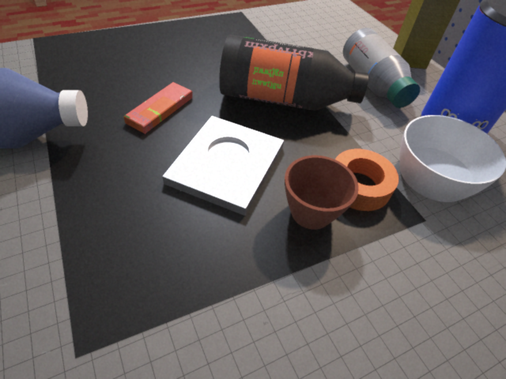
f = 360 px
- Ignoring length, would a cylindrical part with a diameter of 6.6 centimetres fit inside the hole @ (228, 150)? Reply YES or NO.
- NO.
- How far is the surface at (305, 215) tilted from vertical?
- 14°.
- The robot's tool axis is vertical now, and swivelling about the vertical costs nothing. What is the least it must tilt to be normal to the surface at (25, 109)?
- 59°.
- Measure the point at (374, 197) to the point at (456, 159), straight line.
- 11.9 centimetres.
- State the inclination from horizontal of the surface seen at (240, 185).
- 0°.
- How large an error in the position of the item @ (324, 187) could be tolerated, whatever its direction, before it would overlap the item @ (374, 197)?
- 0.5 centimetres.
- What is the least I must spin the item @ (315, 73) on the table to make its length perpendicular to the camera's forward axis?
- 11°.
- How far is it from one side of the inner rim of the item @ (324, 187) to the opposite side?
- 5.0 centimetres.
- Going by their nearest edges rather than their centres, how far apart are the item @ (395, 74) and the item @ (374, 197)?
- 8.8 centimetres.
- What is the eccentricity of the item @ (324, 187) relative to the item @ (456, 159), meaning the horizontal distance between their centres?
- 13.1 centimetres.
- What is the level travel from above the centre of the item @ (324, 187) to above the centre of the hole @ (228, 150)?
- 9.1 centimetres.
